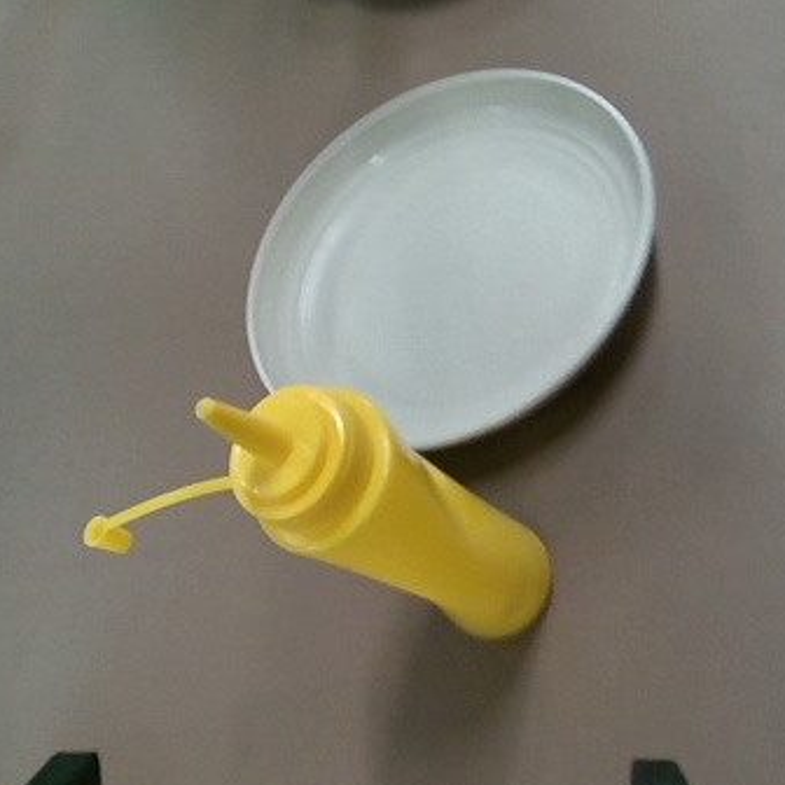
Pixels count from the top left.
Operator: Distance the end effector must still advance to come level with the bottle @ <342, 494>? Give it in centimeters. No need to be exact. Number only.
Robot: 6
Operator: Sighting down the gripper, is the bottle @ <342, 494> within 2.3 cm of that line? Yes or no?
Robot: no
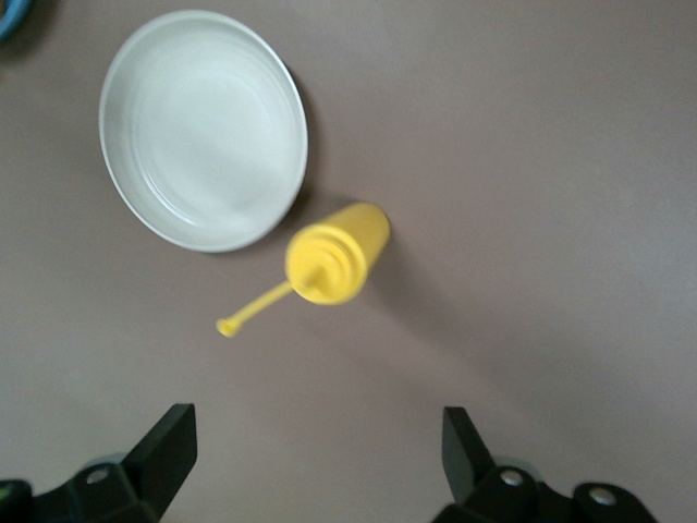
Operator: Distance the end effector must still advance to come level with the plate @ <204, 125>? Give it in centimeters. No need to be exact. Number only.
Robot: 24
